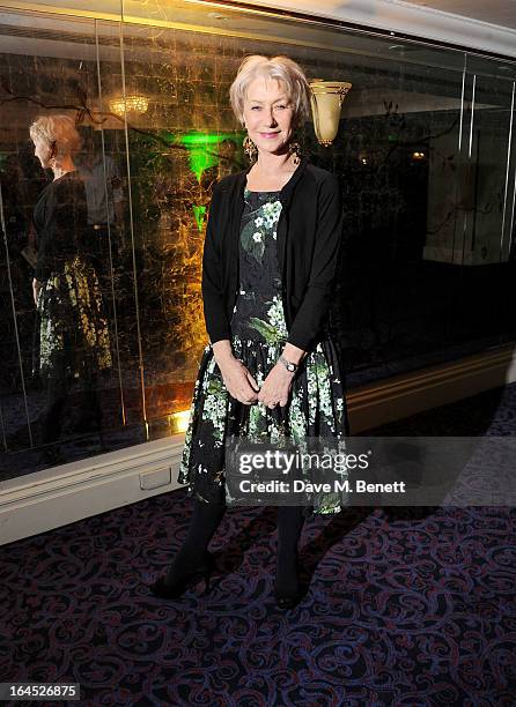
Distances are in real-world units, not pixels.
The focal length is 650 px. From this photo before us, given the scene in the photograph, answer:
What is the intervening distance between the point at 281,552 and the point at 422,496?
93 cm

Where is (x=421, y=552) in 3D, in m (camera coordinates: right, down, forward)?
(0.62, 0.75, 2.45)

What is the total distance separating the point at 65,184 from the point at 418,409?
2.36m

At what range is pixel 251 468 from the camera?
207 centimetres

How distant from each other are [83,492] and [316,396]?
46.7 inches

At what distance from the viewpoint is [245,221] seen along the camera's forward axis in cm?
191

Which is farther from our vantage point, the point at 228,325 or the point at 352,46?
the point at 352,46

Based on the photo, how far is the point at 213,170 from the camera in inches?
109

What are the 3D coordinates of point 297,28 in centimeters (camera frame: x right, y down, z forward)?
(17, -141, 280)

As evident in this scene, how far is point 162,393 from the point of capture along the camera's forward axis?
112 inches

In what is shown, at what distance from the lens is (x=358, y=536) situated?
8.43 feet

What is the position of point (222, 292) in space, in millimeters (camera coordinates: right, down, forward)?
(-108, -186, 1996)

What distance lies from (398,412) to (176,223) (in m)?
1.74

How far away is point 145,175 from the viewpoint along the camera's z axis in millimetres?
2594

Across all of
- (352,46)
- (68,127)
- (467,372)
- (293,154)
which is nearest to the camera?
(293,154)

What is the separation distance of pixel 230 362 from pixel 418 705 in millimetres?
1068

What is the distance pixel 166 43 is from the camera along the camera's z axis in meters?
2.52

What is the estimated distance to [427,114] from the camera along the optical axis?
138 inches

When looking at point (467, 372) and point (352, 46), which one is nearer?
point (352, 46)

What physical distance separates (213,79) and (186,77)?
12 cm

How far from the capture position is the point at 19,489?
251 cm

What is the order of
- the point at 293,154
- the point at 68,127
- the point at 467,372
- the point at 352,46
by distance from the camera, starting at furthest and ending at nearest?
the point at 467,372
the point at 352,46
the point at 68,127
the point at 293,154
